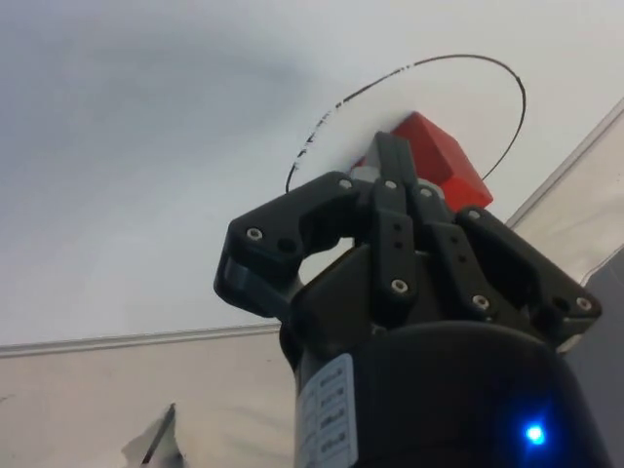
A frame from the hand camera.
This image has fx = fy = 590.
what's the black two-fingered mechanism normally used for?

gripping and picking up objects

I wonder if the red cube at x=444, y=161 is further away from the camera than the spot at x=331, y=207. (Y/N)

Y

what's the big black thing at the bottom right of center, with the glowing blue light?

It's the body of a robot gripper.

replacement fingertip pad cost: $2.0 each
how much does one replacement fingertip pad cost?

Each pad costs $2.0.

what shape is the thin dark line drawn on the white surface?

It's a rounded, oval-like loop.

